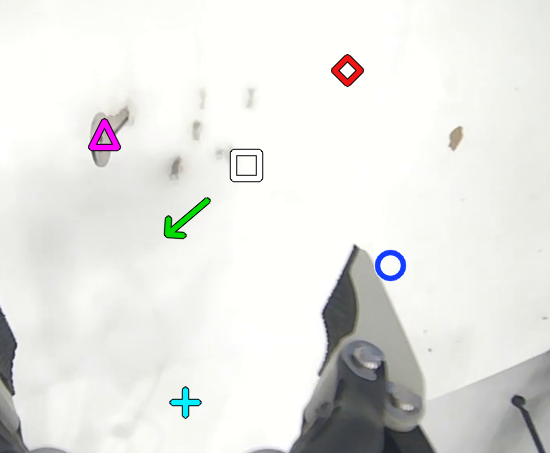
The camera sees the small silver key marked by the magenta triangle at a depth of 5.8 inches.
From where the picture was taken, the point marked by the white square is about 7.5 inches away.
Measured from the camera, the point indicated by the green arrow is 7.1 inches away.
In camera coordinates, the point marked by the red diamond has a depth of 7.9 inches.
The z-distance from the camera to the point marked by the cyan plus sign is 9.1 inches.
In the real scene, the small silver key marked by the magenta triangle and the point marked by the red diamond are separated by 4.8 inches, point to point.
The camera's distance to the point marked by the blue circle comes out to 11.0 inches.
